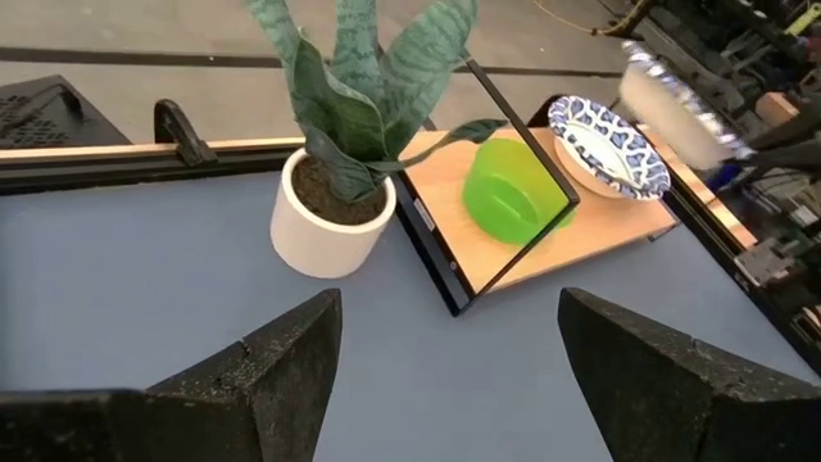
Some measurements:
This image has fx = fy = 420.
From the fingertips, the distance to the black clamp at pixel (x=172, y=123) comes to 36.0 centimetres.
Compared with the jaws, the green bowl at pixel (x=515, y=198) is off to the right.
Moving straight along its axis, the tool tip reaches the level of the potted plant after 22.1 centimetres.
I need to move sideways to line up with the potted plant, and the move is 6.0 centimetres to the left.
Depth-wise, along the approach, the green bowl lies in front of the fingers by 27.5 centimetres.
